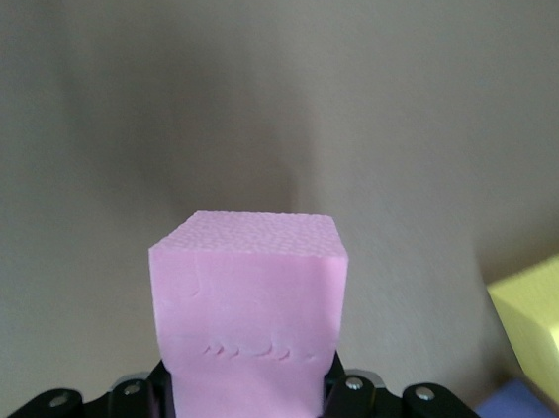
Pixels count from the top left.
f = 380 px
How far back from pixel (x=261, y=334) is pixel (x=268, y=214) along the optical axis? Give it in millimetres. No need to be exact. Don't use digits.
Answer:
Fifty-six millimetres.
Let me know whether pixel (x=283, y=384) is farther from the camera than 230 millimetres.
Answer:
Nope.
need distance pixel (x=555, y=247) to pixel (x=268, y=214)
Give it in millimetres. No need to be exact. Don't use digits.
Answer:
One hundred eighty-three millimetres.
What is the Euclidean distance between pixel (x=481, y=360) and pixel (x=261, y=334)? Give it in millimetres. No need to be exact. Don't use digits.
Answer:
One hundred ninety-three millimetres.
So how far is pixel (x=35, y=128) from pixel (x=283, y=384)? Give it in millimetres. No need to be exact. Don't use digits.
Answer:
Two hundred twenty millimetres.
If I'm looking through this camera, how far away is pixel (x=555, y=247)? Give it in millimetres. No need to be exact. Don't use digits.
Answer:
Two hundred thirty-one millimetres.
depth of pixel (x=481, y=360)
Give it in millimetres. No need to be exact. Don't use digits.
Answer:
Two hundred forty-two millimetres.
